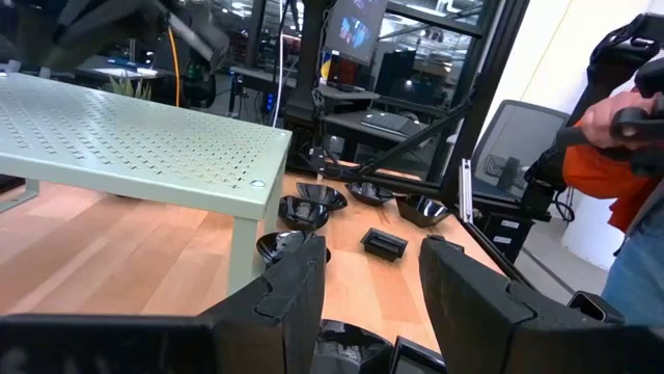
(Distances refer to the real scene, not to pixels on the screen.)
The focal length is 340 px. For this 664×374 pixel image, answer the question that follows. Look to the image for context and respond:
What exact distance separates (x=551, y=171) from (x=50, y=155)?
88.8 centimetres

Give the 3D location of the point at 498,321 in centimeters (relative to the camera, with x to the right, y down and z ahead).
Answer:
(3.0, 2.4, 6.0)

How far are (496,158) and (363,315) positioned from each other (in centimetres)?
95.6

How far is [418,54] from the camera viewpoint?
2.238 m

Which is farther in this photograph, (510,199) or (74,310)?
(510,199)

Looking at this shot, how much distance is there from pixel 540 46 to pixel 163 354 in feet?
8.989

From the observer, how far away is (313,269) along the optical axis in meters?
0.082

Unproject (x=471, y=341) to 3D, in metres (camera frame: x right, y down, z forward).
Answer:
(0.029, 0.032, 0.071)

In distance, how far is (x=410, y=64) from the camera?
2258 mm

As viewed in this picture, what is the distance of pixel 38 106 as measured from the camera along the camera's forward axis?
11.36 inches

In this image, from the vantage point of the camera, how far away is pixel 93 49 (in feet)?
1.004

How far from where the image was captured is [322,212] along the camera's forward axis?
513 millimetres

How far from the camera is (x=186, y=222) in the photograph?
1.475 feet

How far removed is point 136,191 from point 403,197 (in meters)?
0.560

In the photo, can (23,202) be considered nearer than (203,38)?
No

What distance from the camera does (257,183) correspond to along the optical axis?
0.807ft

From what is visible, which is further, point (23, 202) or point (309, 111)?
point (309, 111)
